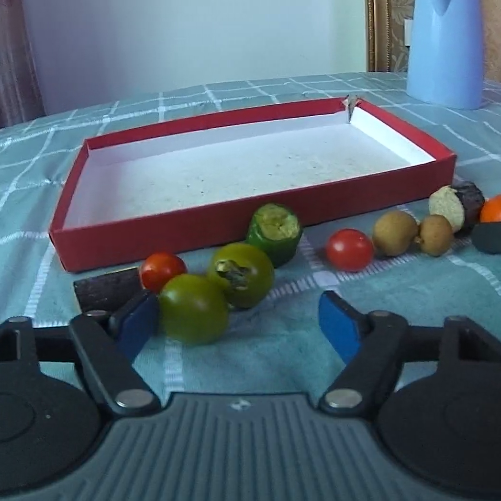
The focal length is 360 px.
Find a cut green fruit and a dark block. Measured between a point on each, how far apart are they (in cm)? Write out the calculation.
Cut green fruit: pixel (274, 233), depth ≈ 20.4 cm
Dark block: pixel (105, 292), depth ≈ 15.7 cm
Gap in the image plane ≈ 8.7 cm
Depth gap = 20.4 - 15.7 = 4.7 cm
Distance = √(gap in the image plane² + depth gap²) = √(8.7² + 4.7²) = 9.9 cm
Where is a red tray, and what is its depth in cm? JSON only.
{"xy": [250, 213], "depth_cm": 22.4}
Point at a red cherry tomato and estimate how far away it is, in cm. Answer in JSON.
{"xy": [162, 270], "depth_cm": 18.7}
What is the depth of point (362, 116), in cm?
39.8
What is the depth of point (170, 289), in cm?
15.9
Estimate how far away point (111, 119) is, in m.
0.533
